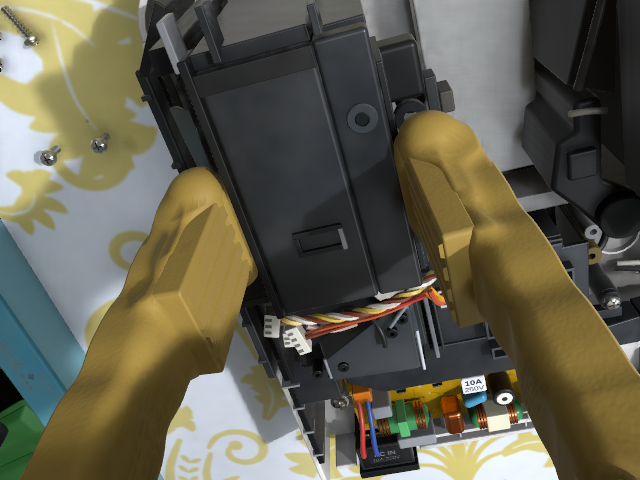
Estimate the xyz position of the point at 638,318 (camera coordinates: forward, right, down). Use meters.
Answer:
(0.219, 0.117, 0.029)

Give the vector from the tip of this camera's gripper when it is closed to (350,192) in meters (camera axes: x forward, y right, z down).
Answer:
(-0.008, 0.006, -0.001)

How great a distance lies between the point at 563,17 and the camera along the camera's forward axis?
6.04 inches

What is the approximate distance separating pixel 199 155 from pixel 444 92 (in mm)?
58

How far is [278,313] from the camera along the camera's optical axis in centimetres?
14.4

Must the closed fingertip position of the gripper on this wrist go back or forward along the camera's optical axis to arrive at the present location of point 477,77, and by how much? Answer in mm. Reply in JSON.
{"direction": "forward", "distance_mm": 48}

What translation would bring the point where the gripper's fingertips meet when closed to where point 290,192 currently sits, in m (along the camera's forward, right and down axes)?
(-0.008, -0.007, -0.001)

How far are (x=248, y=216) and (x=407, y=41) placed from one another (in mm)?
51

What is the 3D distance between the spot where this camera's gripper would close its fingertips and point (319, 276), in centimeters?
1.8

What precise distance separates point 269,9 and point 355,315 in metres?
0.076

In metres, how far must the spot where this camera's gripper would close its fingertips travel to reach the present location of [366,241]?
0.014

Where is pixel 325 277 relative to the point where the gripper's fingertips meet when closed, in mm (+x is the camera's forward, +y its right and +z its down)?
(4, 1, 18)

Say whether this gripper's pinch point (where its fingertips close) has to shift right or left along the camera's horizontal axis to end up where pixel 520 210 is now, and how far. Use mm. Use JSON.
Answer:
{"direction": "right", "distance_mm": 33}

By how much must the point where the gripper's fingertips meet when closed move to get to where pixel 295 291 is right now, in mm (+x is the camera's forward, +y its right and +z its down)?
(6, -6, 22)

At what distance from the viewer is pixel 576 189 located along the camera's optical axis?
0.169 meters

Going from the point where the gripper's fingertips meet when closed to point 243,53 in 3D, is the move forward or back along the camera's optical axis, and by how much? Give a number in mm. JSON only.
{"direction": "back", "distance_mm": 22}

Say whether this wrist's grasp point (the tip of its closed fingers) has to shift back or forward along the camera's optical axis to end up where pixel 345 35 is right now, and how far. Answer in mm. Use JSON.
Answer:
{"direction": "back", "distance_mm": 24}

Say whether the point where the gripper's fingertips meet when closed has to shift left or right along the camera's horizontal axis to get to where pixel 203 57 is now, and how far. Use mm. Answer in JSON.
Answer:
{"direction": "left", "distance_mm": 23}

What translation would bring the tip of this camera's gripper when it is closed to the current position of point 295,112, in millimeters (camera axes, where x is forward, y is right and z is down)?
(-18, -5, -16)

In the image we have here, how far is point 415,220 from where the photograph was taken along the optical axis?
0.129 metres
